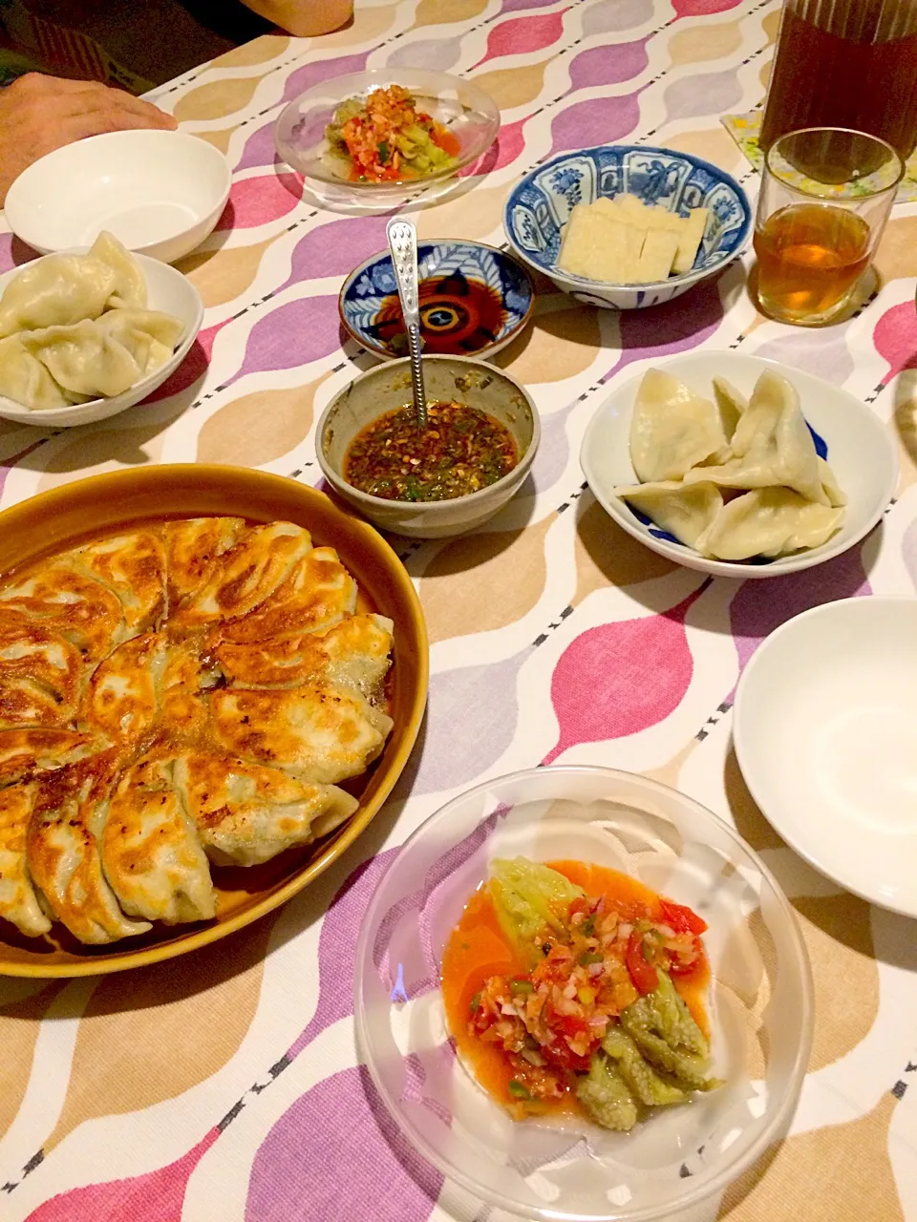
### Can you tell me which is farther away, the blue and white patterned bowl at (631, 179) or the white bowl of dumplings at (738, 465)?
the blue and white patterned bowl

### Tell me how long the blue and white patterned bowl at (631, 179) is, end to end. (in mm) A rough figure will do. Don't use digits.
one hundred forty-six millimetres

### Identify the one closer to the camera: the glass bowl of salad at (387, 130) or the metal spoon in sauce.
the metal spoon in sauce

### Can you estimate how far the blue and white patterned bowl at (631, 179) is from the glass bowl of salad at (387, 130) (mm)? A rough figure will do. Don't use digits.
one hundred seventy-three millimetres

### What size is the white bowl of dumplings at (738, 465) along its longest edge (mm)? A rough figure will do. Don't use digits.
one hundred forty-eight millimetres

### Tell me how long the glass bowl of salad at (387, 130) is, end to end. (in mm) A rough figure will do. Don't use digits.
one hundred fifty-two millimetres

